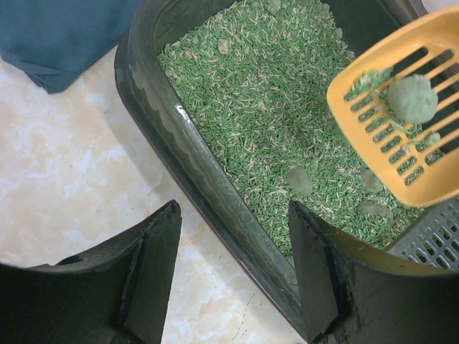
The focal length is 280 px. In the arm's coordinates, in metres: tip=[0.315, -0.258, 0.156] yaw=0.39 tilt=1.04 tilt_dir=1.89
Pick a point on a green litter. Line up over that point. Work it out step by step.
Green litter: pixel (254, 99)
Spot straight below the gripper: (227, 211)
Error right in the picture ≈ 0.030 m
Error up in the picture ≈ 0.109 m
Picture right, in the arm's axes = (cos(yaw), sin(yaw)) = (cos(0.39), sin(0.39)) = (0.925, 0.380)
Picture up, in the arm's axes = (-sin(yaw), cos(yaw)) = (-0.380, 0.925)
Move = error right · picture right + error up · picture up = 0.030 · (0.925, 0.380) + 0.109 · (-0.380, 0.925) = (-0.014, 0.112) m
Target = tip + move = (0.315, -0.258) + (-0.014, 0.112) = (0.301, -0.146) m
Length of the move = √((-0.014)² + 0.112²) = 0.113 m
Already lined up (within 0.02 m)? 0.113 ≥ 0.02, so no
